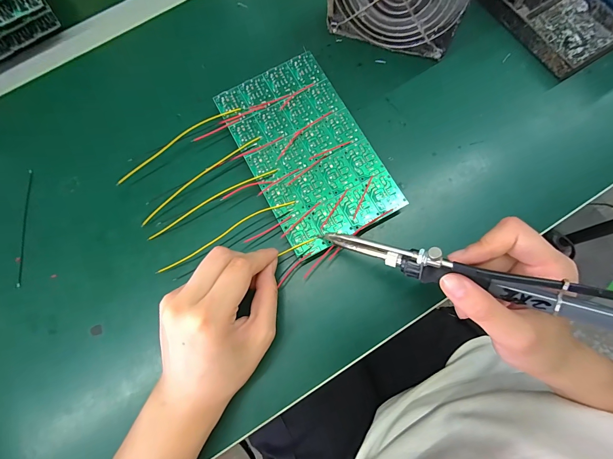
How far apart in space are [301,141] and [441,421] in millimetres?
288

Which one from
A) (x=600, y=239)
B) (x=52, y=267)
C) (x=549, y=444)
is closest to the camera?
(x=549, y=444)

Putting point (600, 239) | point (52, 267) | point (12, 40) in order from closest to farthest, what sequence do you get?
point (52, 267), point (12, 40), point (600, 239)

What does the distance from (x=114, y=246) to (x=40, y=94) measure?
0.192 metres

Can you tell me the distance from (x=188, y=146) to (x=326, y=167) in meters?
0.130

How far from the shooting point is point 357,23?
29.2cm

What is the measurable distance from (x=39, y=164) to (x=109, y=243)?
11.1 centimetres

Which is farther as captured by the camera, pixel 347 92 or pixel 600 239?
pixel 600 239

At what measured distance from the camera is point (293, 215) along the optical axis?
0.831 feet

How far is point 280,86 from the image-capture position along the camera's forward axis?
283mm

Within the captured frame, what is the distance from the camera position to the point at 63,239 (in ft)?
0.882

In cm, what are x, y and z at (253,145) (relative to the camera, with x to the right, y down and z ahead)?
(-4.7, -7.5, 27.1)

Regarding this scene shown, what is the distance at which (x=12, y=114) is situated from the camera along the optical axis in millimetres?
313

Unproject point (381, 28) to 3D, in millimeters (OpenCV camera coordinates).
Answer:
(71, -190, 288)

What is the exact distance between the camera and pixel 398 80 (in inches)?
11.62

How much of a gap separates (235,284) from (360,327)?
0.117 meters

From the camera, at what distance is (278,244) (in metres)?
0.268

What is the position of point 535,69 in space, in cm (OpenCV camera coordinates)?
(22.1, -15.5, 29.5)

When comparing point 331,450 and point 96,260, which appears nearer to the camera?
point 96,260

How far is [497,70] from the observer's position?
0.294 m

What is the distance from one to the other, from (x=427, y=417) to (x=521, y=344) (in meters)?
0.169

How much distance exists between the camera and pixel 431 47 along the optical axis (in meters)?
0.291

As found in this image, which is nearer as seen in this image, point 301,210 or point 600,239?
point 301,210
